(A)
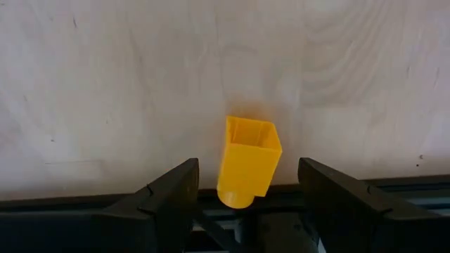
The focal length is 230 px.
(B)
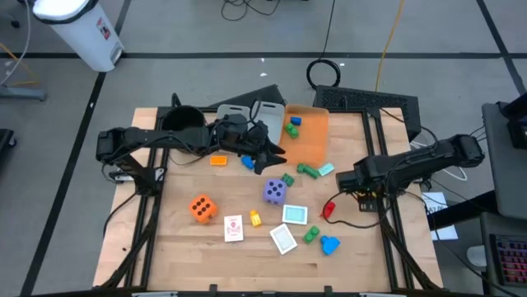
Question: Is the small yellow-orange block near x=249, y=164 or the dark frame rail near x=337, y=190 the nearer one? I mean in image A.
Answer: dark frame rail

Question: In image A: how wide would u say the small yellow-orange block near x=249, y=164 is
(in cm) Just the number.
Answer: 2.9

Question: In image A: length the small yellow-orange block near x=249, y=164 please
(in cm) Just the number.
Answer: 5.2

